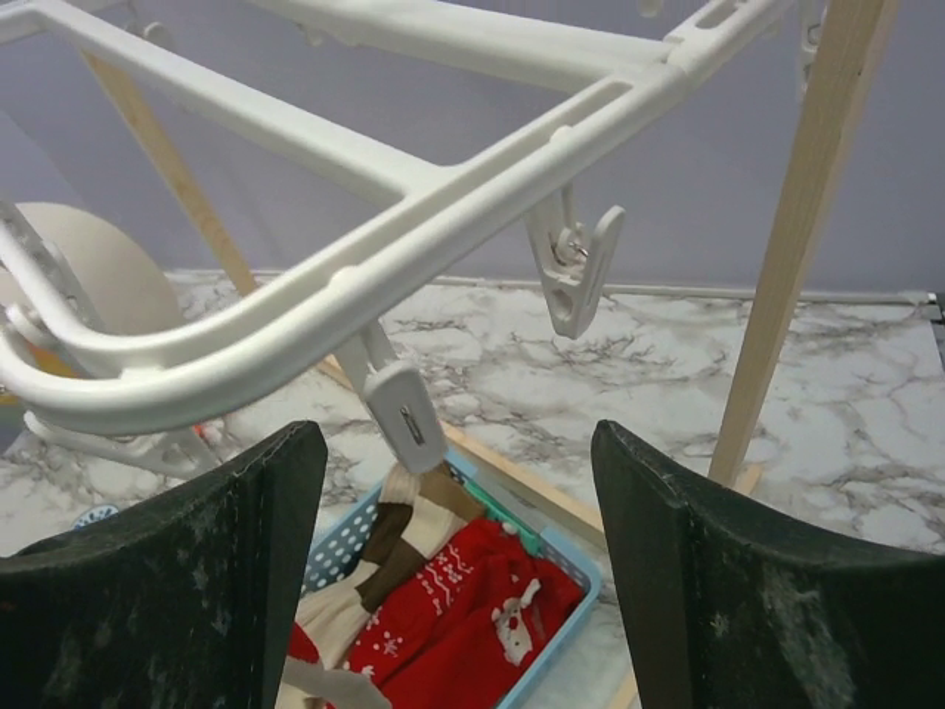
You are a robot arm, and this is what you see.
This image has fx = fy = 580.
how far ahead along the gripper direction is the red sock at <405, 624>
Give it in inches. Approx. 2.2 inches.
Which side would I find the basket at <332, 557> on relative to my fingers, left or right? Left.
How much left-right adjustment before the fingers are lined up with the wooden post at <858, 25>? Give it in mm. 99 millimetres to the right.
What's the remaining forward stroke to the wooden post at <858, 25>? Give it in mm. Approx. 70 millimetres.
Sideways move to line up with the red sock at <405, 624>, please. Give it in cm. 5.2 centimetres to the left.
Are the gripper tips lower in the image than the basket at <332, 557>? No.
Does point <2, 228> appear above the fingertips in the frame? Yes.
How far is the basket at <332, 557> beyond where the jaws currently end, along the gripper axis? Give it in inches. Approx. 4.7 inches.
